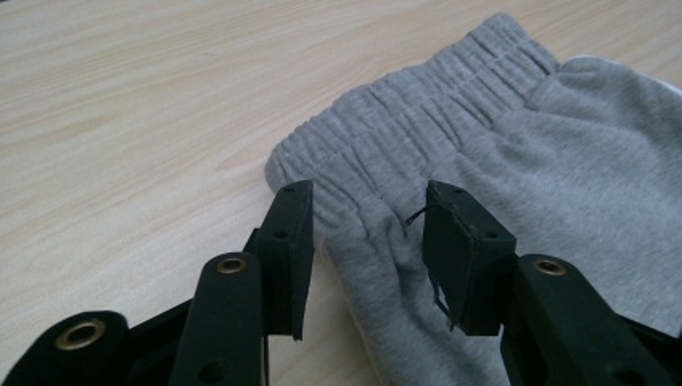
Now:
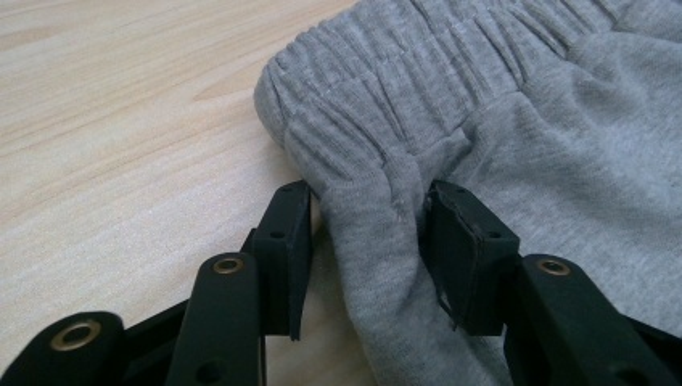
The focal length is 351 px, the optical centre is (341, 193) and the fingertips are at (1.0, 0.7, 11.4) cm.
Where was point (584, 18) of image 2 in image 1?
[503, 99]
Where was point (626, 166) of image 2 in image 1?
[547, 201]
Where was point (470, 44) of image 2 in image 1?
[419, 121]
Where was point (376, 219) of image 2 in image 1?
[357, 254]
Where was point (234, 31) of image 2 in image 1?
[243, 112]
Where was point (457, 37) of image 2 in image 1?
[409, 118]
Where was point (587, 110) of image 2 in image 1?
[511, 164]
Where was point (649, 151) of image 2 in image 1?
[564, 193]
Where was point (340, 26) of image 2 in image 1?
[324, 119]
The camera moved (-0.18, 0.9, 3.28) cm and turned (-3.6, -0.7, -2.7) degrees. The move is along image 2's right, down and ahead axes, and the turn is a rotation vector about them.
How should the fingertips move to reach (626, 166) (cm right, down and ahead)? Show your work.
Match in image 1: (547, 201)
Lens distortion: small
Corrected for the turn = (547, 201) rotated by (3.6, 0.7, 2.7) degrees = (553, 189)
Shift in x = 553 - 626 = -73 px
Pixels from centre = 553 - 341 = 212 px
Depth = (focal length · move right - pixels from centre · move ahead) / shift = (351 · (-0.18) - 212 · 3.28) / (-73) = (-63.18 - 695.36) / (-73) = -758.54 / (-73) = 10.4 cm
Right of the camera ≈ 8.6 cm
Down from the camera ≈ -0.8 cm
Offset = (right, down, depth) - fingertips = (8.6, -0.8, 10.4) - (1.0, 0.7, 11.4) = (7.6, -1.5, -1.0) cm
If I closed now, would that point be between the fingertips? no
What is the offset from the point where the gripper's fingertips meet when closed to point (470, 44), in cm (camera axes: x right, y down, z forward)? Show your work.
Match in image 1: (419, 121)
Lens distortion: small
Corrected for the turn = (419, 121) rotated by (3.6, 0.7, 2.7) degrees = (429, 101)
Shift in y = 101 - 44 = 57 px
Pixels from centre = 101 - 193 = -92 px
Depth = (focal length · move down - pixels from centre · move ahead) / shift = (351 · 0.9 - (-92) · 3.28) / 57 = (315.9 - (-301.76)) / 57 = 617.66 / 57 = 10.8 cm
Right of the camera = (x - centre x) · depth / focal length = (470 - 341) · 10.8 / 351 = 4.0 cm
Down from the camera = (y - centre y) · depth / focal length = (44 - 193) · 10.8 / 351 = -4.6 cm
Offset = (right, down, depth) - fingertips = (4.0, -4.6, 10.8) - (1.0, 0.7, 11.4) = (3.0, -5.3, -0.6) cm
If I closed now, would that point be between the fingertips? no
